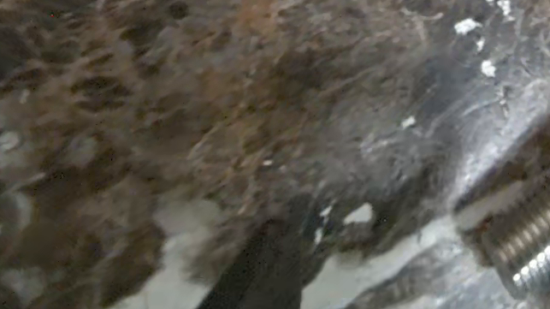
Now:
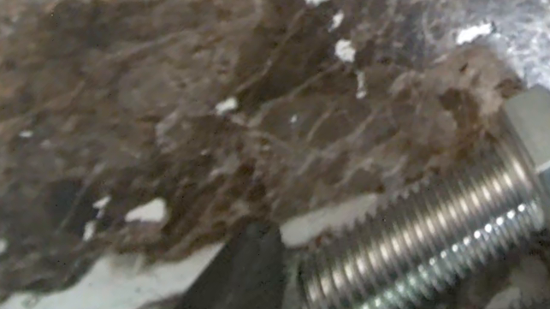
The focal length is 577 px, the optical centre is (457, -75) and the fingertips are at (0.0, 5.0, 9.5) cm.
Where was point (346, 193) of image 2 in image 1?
[500, 183]
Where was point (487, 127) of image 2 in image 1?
out of view
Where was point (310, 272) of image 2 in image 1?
[492, 246]
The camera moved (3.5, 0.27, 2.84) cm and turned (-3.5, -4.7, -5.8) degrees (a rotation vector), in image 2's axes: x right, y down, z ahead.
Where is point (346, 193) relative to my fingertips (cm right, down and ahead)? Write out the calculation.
Same point in image 1: (500, 183)
Lens distortion: small
Corrected for the turn = (500, 183) rotated by (3.5, 4.7, 5.8) degrees = (522, 149)
Disparity in x = 522 − 346 = 176 px
Pixels from centre = 522 − 457 = 65 px
Depth = (focal length × move right − pixels from centre × move ahead) / disparity = (577 × 3.5 − 65 × 2.84) / 176 = (2019.5 − 184.6) / 176 = 1834.9 / 176 = 10.4 cm
Right of the camera ≈ -2.0 cm
Down from the camera ≈ 4.6 cm
From the fingertips = (right, down, depth) − fingertips = (-2.0, 4.6, 10.4) − (0.0, 5.0, 9.5) = (-2.0, -0.4, 0.9) cm
Between the fingers? maybe
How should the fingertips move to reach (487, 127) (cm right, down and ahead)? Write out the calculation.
Same point in image 1: out of view, so can't triangulate
Depth by eye ≈ 11.1 cm
Right of the camera ≈ 0.6 cm
Down from the camera ≈ 3.6 cm
From the fingertips = (right, down, depth) − fingertips = (0.6, 3.6, 11.1) − (0.0, 5.0, 9.5) = (0.6, -1.4, 1.6) cm
Between the fingers? no
